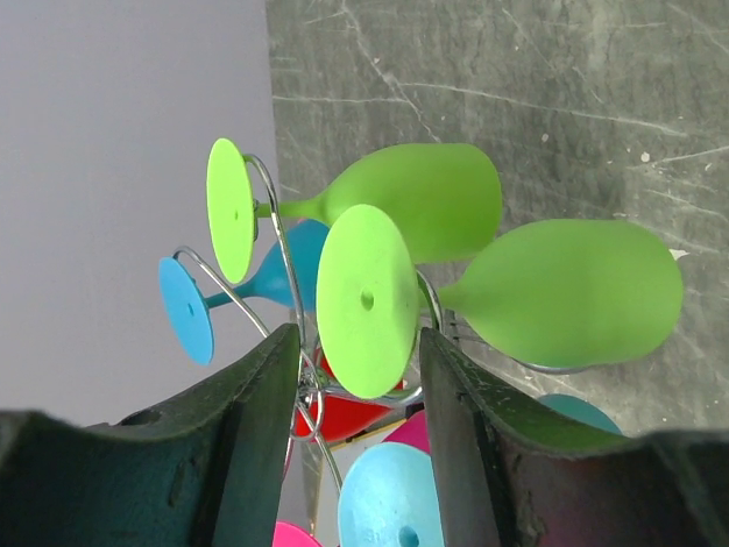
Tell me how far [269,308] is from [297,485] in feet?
1.127

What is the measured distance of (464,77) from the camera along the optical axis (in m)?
0.513

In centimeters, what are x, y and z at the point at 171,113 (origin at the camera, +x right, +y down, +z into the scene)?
(-28.6, -23.8, 67.5)

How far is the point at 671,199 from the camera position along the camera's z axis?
1.254 feet

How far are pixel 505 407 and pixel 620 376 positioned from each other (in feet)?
1.352

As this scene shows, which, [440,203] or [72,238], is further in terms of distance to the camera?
[72,238]

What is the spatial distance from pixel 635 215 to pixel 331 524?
565 mm

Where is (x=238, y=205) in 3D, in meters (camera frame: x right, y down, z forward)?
(-0.064, -0.035, 0.233)

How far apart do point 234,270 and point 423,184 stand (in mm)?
121

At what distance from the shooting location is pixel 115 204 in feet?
2.057

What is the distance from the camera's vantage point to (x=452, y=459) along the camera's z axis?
0.100 m

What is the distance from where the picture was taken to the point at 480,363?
0.537m

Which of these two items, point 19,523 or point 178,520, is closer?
point 19,523

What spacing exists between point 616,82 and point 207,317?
0.395 metres

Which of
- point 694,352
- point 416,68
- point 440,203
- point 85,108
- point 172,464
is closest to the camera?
point 172,464

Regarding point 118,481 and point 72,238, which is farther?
point 72,238

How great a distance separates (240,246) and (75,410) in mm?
523

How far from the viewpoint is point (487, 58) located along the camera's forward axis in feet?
1.606

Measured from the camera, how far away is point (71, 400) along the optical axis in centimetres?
59.6

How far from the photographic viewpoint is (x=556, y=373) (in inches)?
18.13

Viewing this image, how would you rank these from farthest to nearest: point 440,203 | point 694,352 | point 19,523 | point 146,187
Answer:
point 146,187 > point 694,352 > point 440,203 > point 19,523

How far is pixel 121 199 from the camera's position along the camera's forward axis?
0.632 m

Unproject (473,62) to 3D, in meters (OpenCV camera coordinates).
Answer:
(0.120, -0.233, 0.502)
